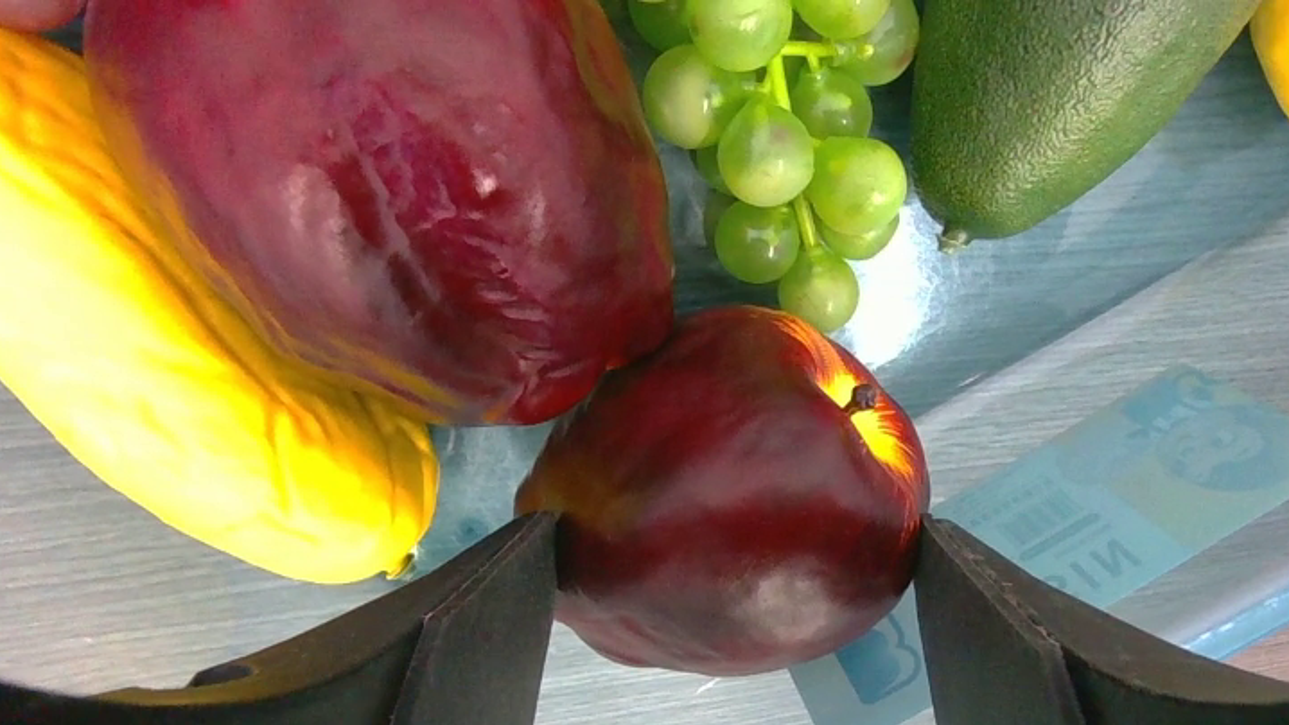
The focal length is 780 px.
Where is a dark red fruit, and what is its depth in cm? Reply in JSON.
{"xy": [394, 148], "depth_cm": 10.0}
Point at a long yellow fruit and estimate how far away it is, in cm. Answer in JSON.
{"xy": [271, 462], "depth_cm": 13.5}
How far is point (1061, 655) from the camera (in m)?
0.080
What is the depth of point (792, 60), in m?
0.148
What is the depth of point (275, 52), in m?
0.095
